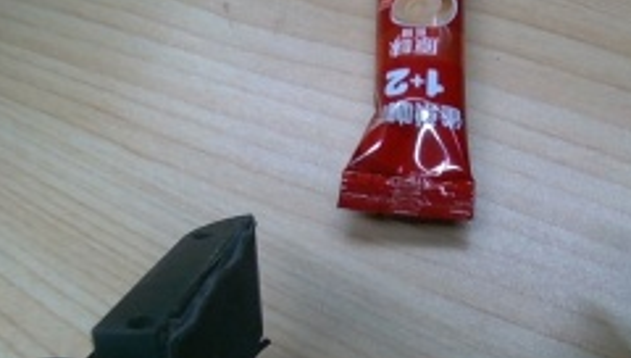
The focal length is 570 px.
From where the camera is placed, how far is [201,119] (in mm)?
144

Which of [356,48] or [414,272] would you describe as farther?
[356,48]

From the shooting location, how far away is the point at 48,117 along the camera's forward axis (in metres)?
0.15

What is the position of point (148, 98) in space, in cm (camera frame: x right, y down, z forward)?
(-4.0, -2.0, 15.0)

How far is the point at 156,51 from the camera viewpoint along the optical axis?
158 mm

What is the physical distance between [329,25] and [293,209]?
0.06 metres

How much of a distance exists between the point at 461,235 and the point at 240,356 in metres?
0.06

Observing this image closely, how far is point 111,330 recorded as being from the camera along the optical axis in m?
0.06

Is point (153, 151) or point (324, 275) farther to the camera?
point (153, 151)

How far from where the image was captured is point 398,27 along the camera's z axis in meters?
0.14

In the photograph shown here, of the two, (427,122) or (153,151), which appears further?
(153,151)

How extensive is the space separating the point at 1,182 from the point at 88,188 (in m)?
0.02

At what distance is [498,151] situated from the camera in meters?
0.13

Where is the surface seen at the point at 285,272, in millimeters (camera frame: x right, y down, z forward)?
(-6, 20, 121)

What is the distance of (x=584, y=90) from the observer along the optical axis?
0.13m

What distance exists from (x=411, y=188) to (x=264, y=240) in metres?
0.03

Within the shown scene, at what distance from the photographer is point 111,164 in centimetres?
14.1

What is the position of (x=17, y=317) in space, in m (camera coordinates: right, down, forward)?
(-0.059, 0.028, 0.124)

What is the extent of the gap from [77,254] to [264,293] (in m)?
0.04

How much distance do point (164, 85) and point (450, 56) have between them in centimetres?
7.2

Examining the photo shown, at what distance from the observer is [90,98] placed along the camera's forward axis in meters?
0.15
